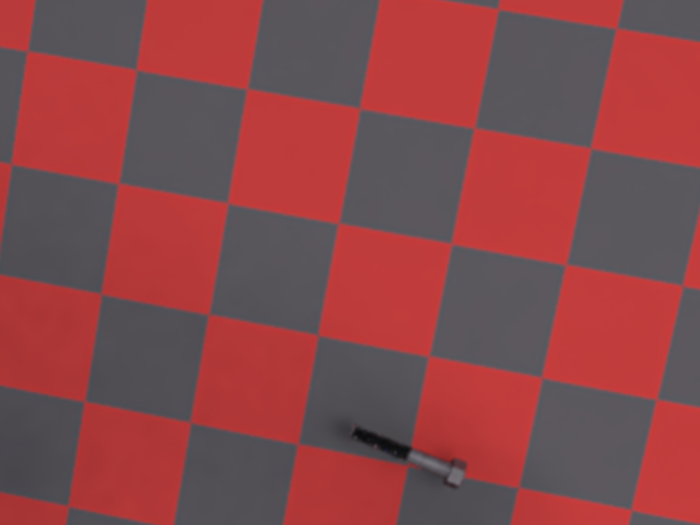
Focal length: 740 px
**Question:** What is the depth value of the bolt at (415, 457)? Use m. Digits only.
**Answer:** 0.129

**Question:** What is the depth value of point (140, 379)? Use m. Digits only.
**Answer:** 0.136

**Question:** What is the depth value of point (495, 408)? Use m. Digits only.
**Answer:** 0.133

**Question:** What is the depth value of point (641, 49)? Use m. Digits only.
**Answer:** 0.135

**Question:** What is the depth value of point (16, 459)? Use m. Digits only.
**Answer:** 0.136

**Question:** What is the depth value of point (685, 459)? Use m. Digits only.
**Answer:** 0.131

